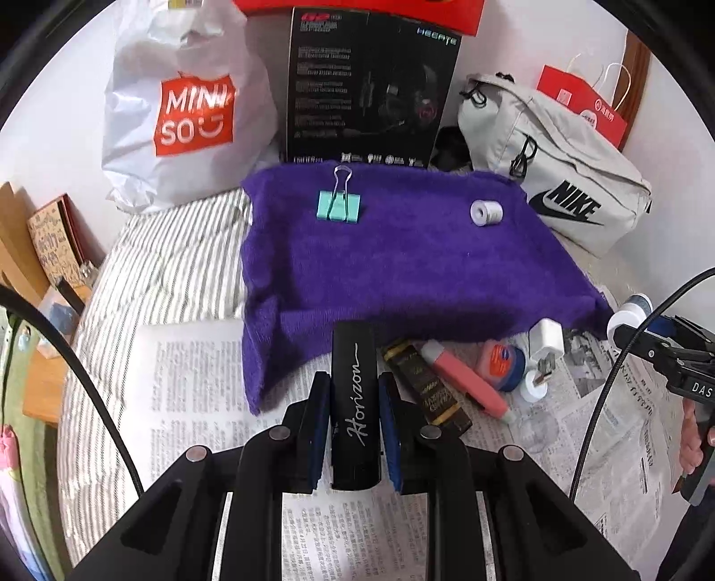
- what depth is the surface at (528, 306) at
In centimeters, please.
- Approximately 18.4 centimeters.
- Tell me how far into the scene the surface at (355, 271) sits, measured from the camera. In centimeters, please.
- Approximately 22.7 centimeters.
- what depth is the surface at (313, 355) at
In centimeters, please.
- Approximately 17.9 centimeters.
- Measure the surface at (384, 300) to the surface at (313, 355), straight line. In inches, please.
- Approximately 2.8 inches.
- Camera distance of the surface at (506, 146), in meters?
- Approximately 0.283 meters.
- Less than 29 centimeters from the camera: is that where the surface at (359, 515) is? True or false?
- True.
